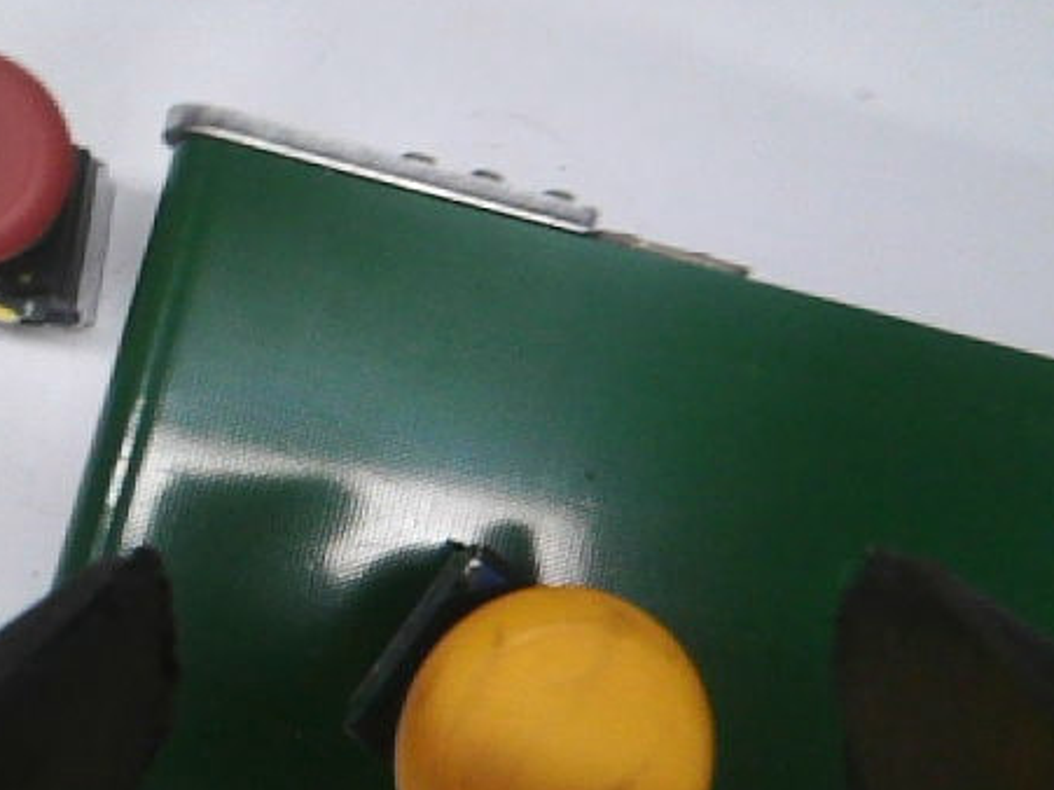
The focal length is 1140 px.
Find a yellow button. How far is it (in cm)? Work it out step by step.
Position in the image: (552, 742)
Endpoints: (396, 754), (713, 754)
Size in the image = 713 - 396 = 317 px
Physical size ≈ 3.9 cm
Distance = focal length * physical size / size in the image = 1140 * 3.9 / 317 = 14.0 cm
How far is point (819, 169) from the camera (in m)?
0.304
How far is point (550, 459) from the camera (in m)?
0.212
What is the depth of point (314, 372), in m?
0.205
